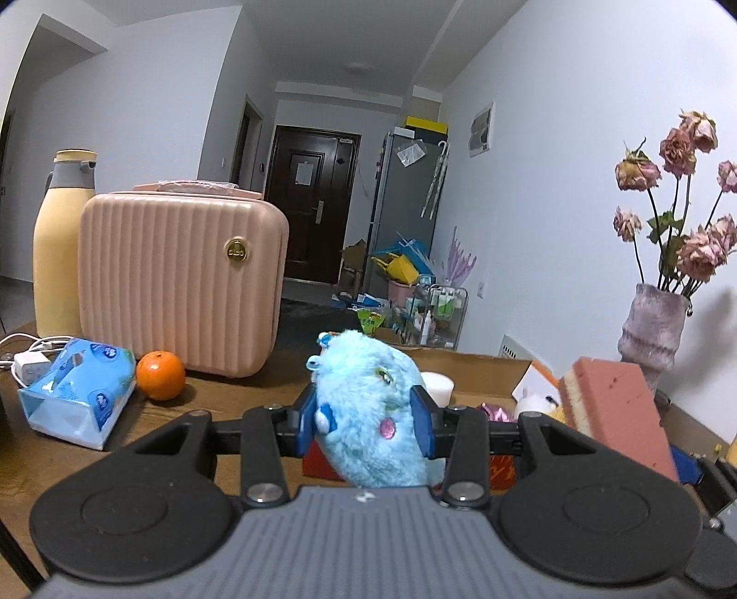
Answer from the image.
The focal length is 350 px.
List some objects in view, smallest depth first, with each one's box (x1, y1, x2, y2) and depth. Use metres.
- dried pink flower: [615, 158, 662, 191]; 0.320 m
- orange fruit: [136, 351, 186, 401]; 0.340 m
- pink suitcase: [78, 182, 288, 377]; 0.383 m
- pink vase: [618, 283, 690, 393]; 0.470 m
- dried pink flower: [613, 206, 642, 242]; 0.502 m
- cardboard box: [303, 347, 532, 491]; 0.514 m
- gray refrigerator: [363, 133, 441, 298]; 2.897 m
- dark brown door: [266, 126, 360, 284]; 4.424 m

